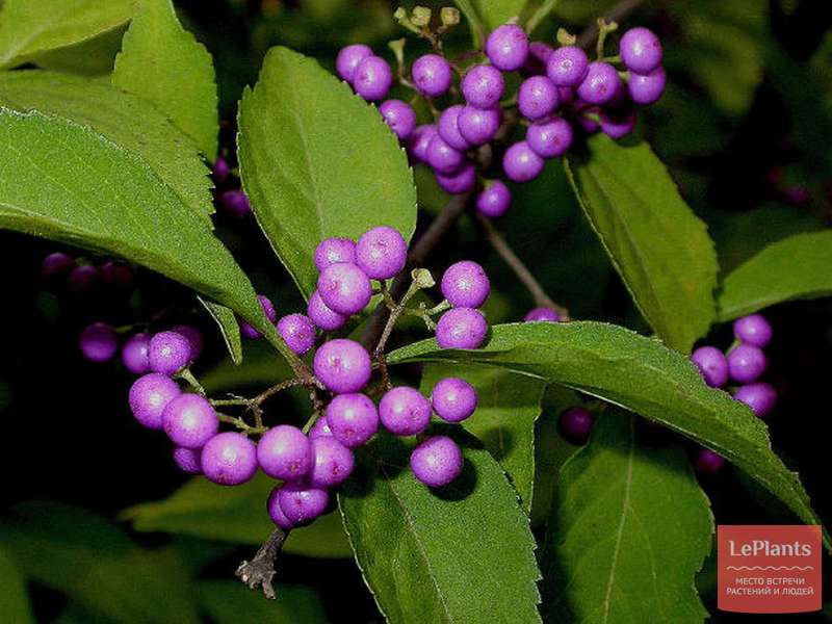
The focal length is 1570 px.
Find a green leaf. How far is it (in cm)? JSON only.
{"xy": [318, 162], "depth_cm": 12.7}
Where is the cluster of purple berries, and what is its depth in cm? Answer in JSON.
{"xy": [536, 99], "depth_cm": 13.8}
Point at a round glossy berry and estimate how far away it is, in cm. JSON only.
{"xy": [342, 366], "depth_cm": 10.7}
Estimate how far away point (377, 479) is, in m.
0.115
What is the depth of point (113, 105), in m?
0.126
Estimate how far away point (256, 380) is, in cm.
18.4
